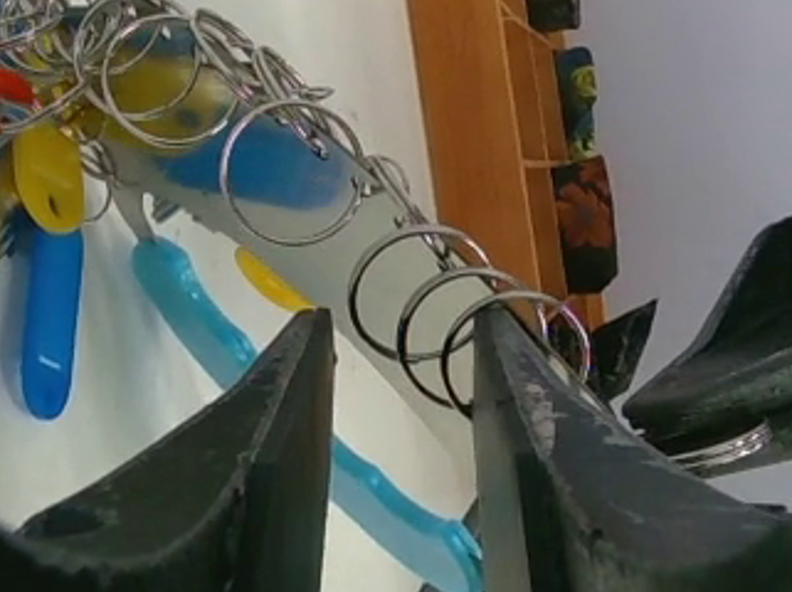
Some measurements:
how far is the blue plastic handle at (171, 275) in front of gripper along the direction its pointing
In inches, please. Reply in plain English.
For the fingertips to be even with the blue plastic handle at (171, 275), the arm must advance 2 in.
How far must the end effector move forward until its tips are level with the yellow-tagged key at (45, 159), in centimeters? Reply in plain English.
In the gripper's forward direction, the gap from the tips to the yellow-tagged key at (45, 159) measures 5 cm.
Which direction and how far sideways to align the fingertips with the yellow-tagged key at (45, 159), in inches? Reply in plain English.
To line the gripper up with the yellow-tagged key at (45, 159), it needs to move 3 in left.
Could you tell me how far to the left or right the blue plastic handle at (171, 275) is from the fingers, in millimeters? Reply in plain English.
The arm's lateral step to align the jaws with the blue plastic handle at (171, 275) is 57 mm left.
